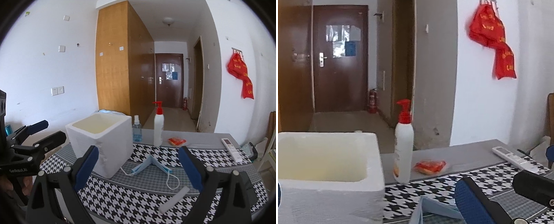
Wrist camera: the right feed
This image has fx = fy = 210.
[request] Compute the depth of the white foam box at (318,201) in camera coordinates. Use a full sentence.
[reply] From the lens, the white foam box at (318,201) is about 19 cm away.
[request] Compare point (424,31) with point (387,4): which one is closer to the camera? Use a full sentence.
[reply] Of point (424,31) and point (387,4), the camera is closer to point (424,31).
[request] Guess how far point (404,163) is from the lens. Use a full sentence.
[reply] As far as I can tell, point (404,163) is 48 cm from the camera.
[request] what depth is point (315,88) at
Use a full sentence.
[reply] Relative to the camera, point (315,88) sits at a depth of 355 cm.
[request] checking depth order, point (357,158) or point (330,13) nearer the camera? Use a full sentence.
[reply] Of point (357,158) and point (330,13), the lower depth value goes to point (357,158).
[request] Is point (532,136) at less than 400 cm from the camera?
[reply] yes
